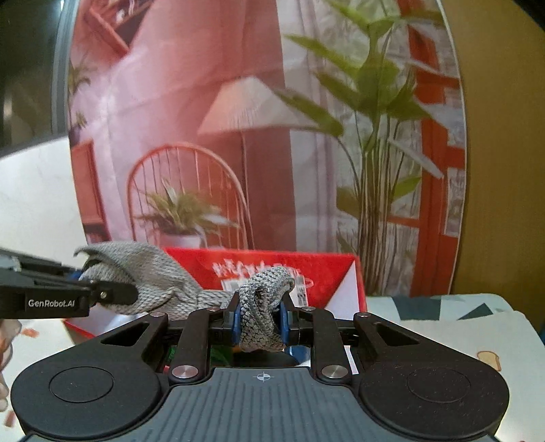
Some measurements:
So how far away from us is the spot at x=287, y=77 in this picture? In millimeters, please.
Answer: 472 millimeters from the camera.
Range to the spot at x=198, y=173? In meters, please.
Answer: I'd estimate 0.621 meters.
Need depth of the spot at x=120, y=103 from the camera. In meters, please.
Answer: 0.618 meters.
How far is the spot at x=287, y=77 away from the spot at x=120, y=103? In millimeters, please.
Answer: Somewhere around 518 millimeters.
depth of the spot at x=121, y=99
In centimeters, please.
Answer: 61.2 centimeters or so.
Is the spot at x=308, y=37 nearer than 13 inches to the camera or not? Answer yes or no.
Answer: no
